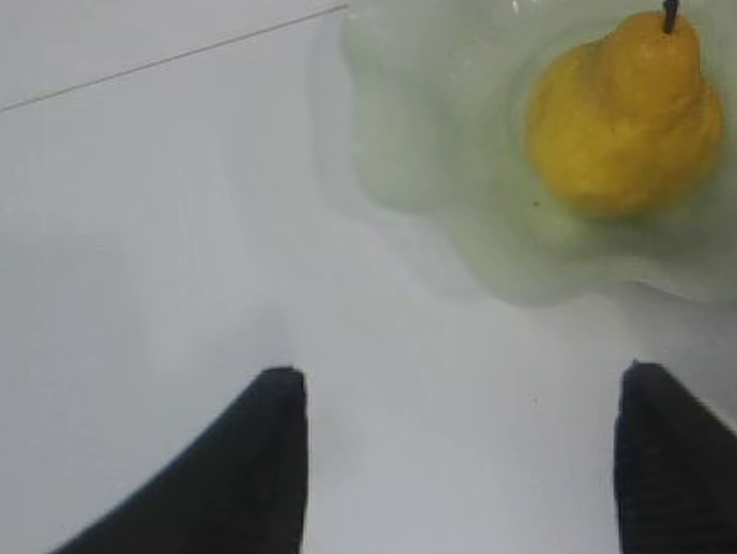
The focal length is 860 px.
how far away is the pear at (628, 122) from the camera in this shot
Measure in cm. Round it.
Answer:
It's about 30 cm away.
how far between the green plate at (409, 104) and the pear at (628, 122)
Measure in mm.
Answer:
roughly 101 mm
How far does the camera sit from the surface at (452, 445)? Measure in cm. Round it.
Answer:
Close to 34 cm.
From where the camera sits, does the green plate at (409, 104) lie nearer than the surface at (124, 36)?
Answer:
yes
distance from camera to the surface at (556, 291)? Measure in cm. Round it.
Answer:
It's roughly 30 cm from the lens.
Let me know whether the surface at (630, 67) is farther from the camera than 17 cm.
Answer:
yes
